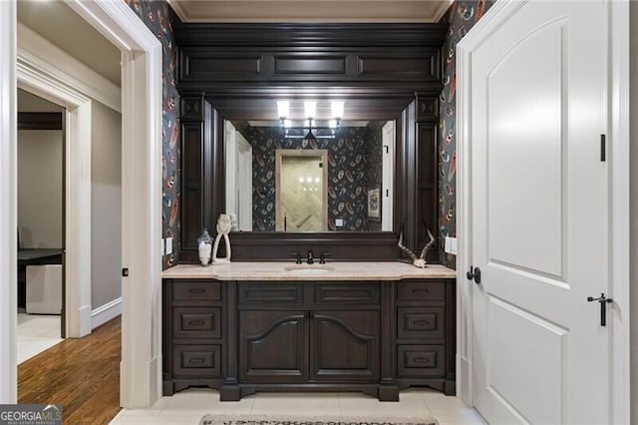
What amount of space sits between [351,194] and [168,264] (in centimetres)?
158

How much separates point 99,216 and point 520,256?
421 cm

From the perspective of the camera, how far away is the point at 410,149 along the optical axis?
3156mm

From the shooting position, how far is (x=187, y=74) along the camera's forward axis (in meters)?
3.05

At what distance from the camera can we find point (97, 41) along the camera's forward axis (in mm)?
3254

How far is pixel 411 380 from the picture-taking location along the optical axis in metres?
2.69

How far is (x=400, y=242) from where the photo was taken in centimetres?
316

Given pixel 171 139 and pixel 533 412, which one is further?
pixel 171 139

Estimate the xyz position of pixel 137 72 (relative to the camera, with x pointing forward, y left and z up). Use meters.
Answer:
(2.51, 1.22, 0.94)

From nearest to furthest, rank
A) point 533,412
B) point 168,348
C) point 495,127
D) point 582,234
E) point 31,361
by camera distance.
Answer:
point 582,234 < point 533,412 < point 495,127 < point 168,348 < point 31,361

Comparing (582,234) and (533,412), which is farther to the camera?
(533,412)

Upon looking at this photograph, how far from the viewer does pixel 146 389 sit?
251cm

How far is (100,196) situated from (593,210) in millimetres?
4537

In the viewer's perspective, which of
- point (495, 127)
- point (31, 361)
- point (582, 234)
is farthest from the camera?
point (31, 361)

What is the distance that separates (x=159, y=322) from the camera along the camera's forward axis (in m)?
2.63

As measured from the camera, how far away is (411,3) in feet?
9.45

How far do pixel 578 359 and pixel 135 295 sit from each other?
2.49 meters

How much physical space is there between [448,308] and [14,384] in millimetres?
2445

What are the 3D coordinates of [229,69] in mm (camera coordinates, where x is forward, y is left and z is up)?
(3055, 726, 1163)

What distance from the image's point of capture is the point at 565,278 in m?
1.65

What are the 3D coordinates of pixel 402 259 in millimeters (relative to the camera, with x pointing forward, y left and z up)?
(3189, -707, -402)

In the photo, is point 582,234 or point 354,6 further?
point 354,6

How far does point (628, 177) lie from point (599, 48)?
523 millimetres
